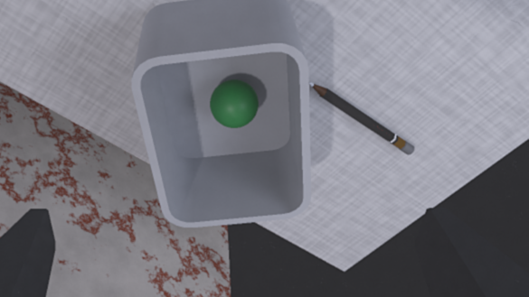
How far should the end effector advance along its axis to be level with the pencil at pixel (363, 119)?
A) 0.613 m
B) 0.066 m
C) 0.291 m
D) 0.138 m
C) 0.291 m

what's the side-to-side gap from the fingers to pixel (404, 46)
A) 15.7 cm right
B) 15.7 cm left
A) 15.7 cm right

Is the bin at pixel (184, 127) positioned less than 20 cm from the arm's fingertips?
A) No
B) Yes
A) No

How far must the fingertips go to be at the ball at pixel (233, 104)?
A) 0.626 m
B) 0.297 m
B) 0.297 m

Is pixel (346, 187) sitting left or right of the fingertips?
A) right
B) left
A) right

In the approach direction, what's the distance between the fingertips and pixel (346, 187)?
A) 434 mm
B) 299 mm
B) 299 mm

